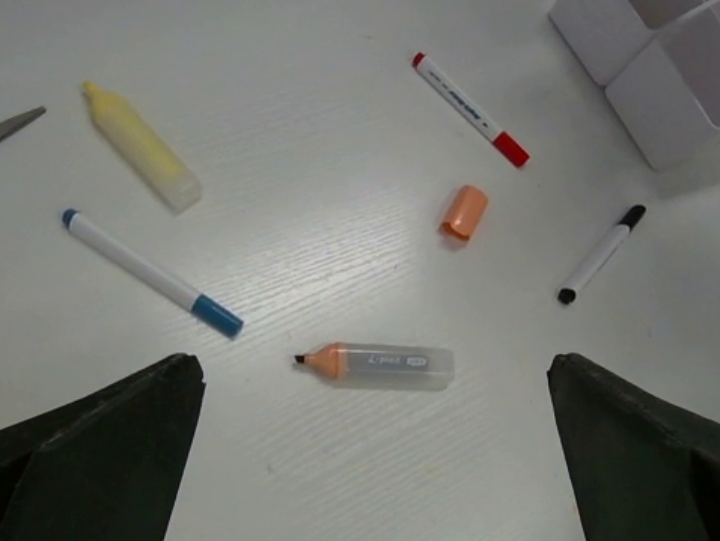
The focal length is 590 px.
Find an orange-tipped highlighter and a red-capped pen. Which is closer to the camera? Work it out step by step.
Orange-tipped highlighter: at (378, 365), depth ≈ 36.8 cm
Red-capped pen: at (469, 110), depth ≈ 46.7 cm
Comparison: 36.8 < 46.7
Closer to the camera: orange-tipped highlighter
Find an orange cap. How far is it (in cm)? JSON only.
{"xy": [464, 211], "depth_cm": 42.4}
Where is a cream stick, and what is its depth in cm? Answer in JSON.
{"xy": [140, 168], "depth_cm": 36.7}
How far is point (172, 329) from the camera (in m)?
0.346
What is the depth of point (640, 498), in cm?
9.7
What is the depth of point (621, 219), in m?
0.485
